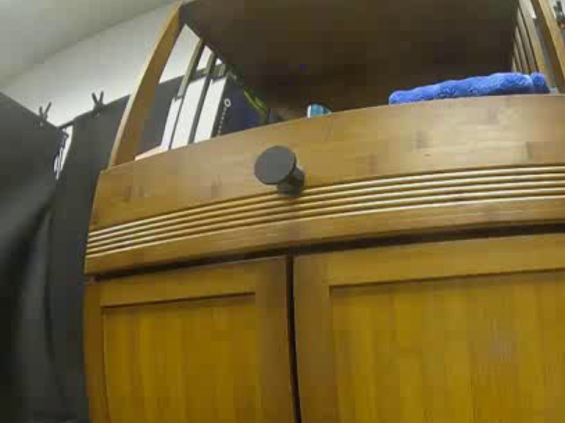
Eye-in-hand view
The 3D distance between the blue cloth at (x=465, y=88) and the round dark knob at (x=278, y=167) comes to 24 centimetres.
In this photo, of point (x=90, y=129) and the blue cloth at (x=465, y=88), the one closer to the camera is the blue cloth at (x=465, y=88).
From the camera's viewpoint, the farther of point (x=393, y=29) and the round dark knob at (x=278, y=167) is point (x=393, y=29).
